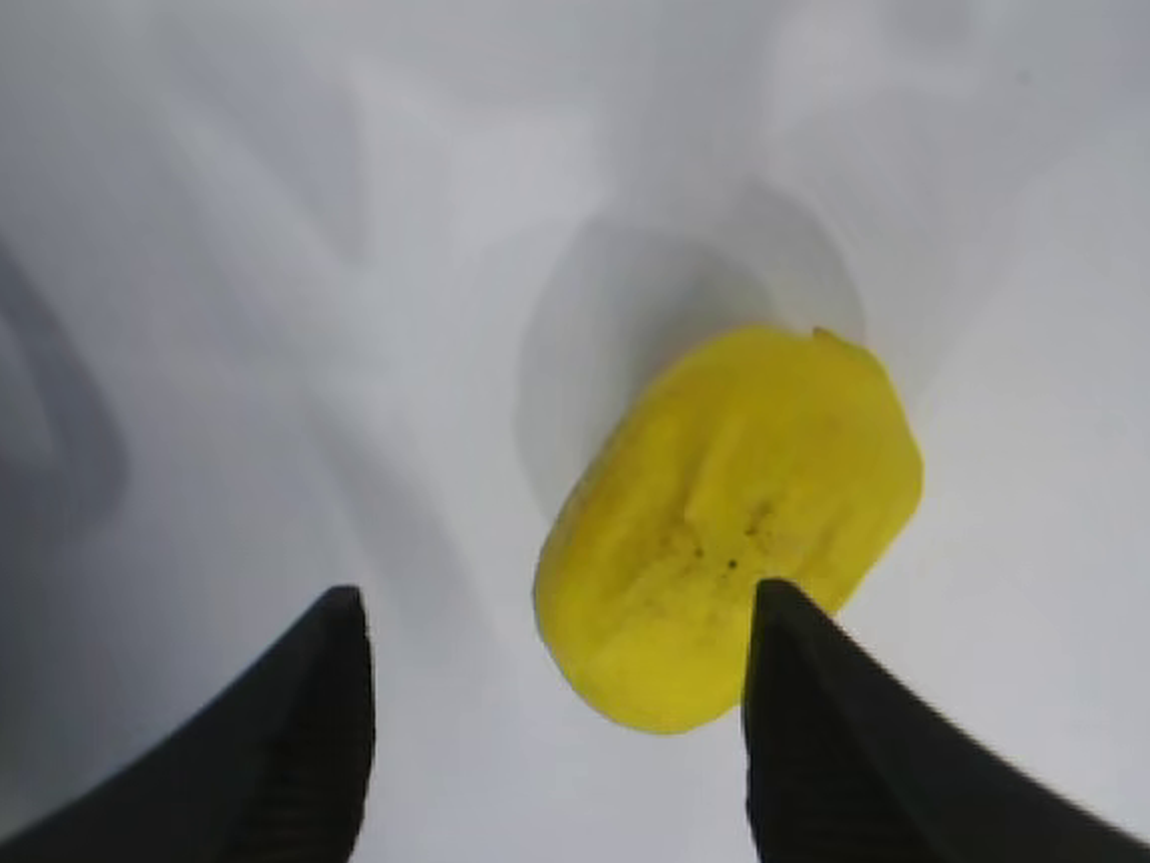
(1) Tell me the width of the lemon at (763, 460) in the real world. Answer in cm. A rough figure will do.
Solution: 4cm
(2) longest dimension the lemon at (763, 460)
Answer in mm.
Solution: 70mm
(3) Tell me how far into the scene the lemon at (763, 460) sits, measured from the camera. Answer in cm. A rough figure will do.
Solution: 14cm
